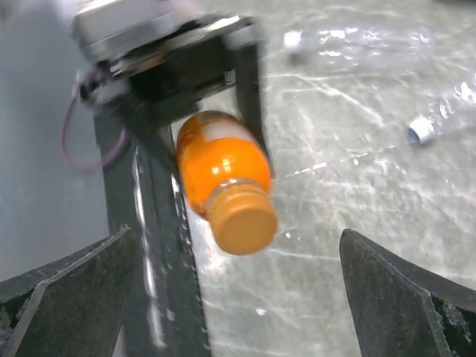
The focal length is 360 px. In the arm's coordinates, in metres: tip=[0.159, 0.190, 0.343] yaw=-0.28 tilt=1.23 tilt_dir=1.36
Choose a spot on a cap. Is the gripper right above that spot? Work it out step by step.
Cap: at (242, 221)
Going straight down, the gripper lands at: (299, 293)
Offset right in the image ≈ -0.009 m
Offset up in the image ≈ 0.019 m
Image right, in the arm's axes = (cos(yaw), sin(yaw)) = (cos(-0.28), sin(-0.28)) = (0.961, -0.276)
Image up, in the arm's axes = (-sin(yaw), cos(yaw)) = (0.276, 0.961)
Move = offset right × image right + offset up × image up = -0.009 × (0.961, -0.276) + 0.019 × (0.276, 0.961) = (-0.003, 0.021) m
New position = tip + move = (0.159, 0.190) + (-0.003, 0.021) = (0.156, 0.211) m
Length of the move = √((-0.003)² + 0.021²) = 0.021 m
Lined up (within 0.02 m)? 0.021 ≥ 0.02, so no
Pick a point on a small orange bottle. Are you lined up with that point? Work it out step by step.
Small orange bottle: at (223, 163)
Going straight down, the gripper lands at: (299, 293)
Offset right in the image ≈ -0.023 m
Offset up in the image ≈ 0.060 m
Image right, in the arm's axes = (cos(yaw), sin(yaw)) = (cos(-0.28), sin(-0.28)) = (0.961, -0.276)
Image up, in the arm's axes = (-sin(yaw), cos(yaw)) = (0.276, 0.961)
Move = offset right × image right + offset up × image up = -0.023 × (0.961, -0.276) + 0.060 × (0.276, 0.961) = (-0.006, 0.064) m
New position = tip + move = (0.159, 0.190) + (-0.006, 0.064) = (0.153, 0.254) m
Length of the move = √((-0.006)² + 0.064²) = 0.064 m
Lined up (within 0.02 m)? 0.064 ≥ 0.02, so no
